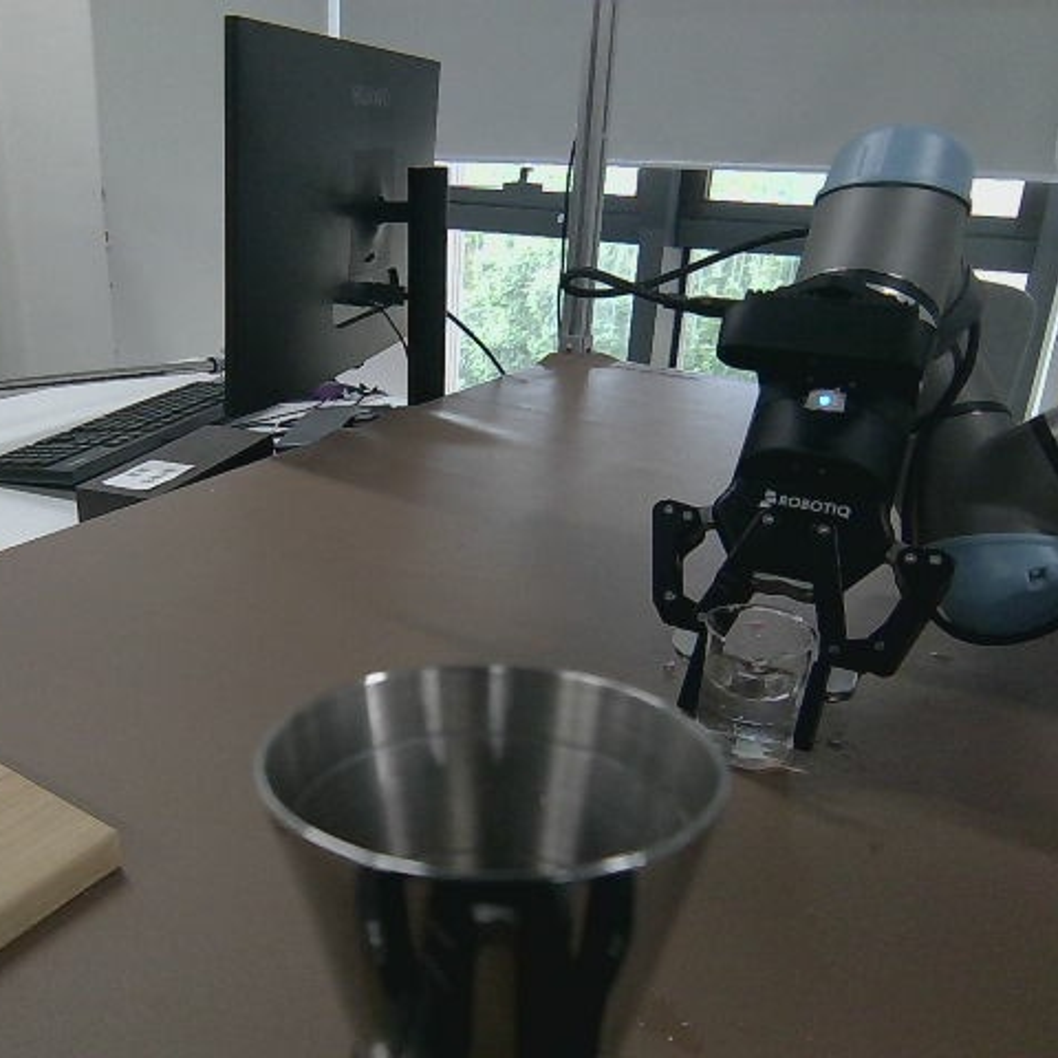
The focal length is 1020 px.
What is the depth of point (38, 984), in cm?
34.0
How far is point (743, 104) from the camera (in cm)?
220.7
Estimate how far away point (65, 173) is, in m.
2.245
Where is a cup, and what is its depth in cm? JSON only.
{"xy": [519, 924], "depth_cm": 18.7}
